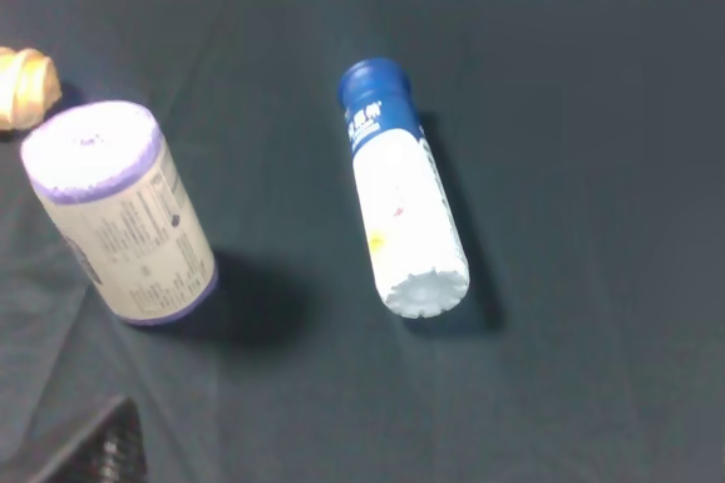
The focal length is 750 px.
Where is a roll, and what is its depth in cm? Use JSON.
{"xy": [119, 213], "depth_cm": 35.5}
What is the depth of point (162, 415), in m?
0.394
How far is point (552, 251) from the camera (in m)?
0.450
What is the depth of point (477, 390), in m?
0.392
